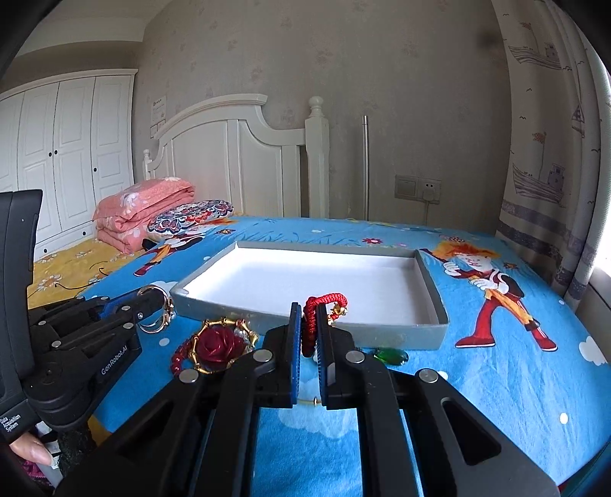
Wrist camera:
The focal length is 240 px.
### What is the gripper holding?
A red braided cord piece.

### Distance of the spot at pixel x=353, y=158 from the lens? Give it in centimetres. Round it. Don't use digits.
eighty-six centimetres

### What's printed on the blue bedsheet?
Cartoon characters and clouds.

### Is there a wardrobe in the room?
Yes, there is a white wardrobe on the left.

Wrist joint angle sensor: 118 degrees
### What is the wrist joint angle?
118 degrees.

